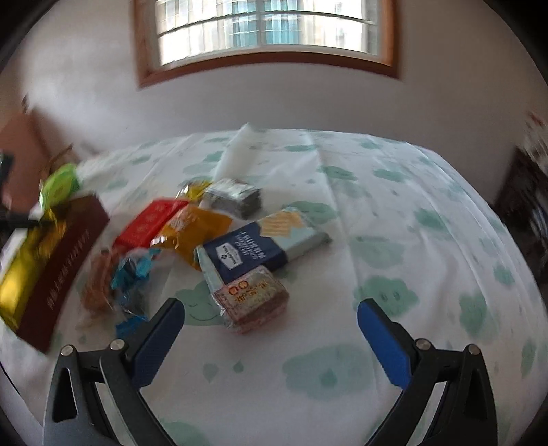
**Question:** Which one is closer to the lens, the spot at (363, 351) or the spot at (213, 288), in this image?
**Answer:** The spot at (363, 351) is the nearer one.

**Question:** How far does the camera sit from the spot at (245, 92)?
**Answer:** Estimated at 94.5 centimeters.

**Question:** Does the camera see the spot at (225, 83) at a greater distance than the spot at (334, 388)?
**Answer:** yep

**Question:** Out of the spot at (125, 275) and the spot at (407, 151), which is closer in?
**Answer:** The spot at (125, 275) is closest.

